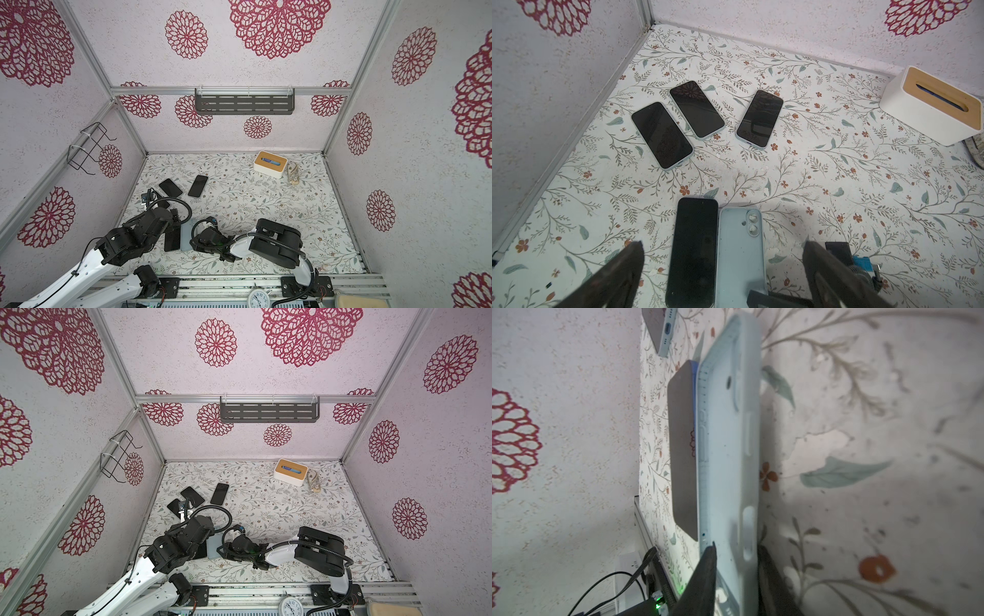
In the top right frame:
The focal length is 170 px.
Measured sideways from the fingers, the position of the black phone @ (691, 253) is 48mm to the left.
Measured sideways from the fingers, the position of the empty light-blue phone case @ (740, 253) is 31mm to the right.
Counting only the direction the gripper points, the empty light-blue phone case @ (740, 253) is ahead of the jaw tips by 123mm.
